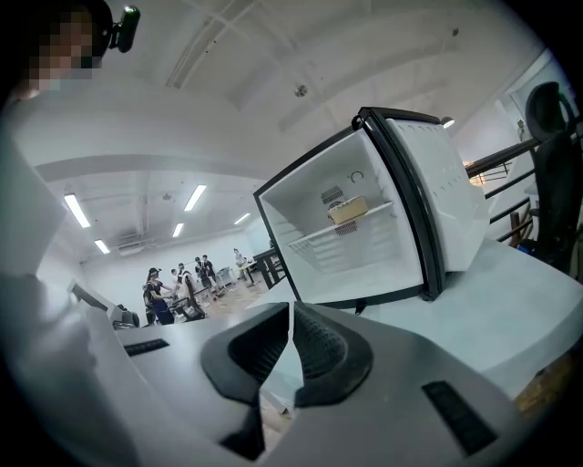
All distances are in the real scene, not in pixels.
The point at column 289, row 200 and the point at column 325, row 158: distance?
approx. 0.242 m

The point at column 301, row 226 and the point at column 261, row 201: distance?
approx. 0.225 m

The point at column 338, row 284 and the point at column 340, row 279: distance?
approx. 0.037 m

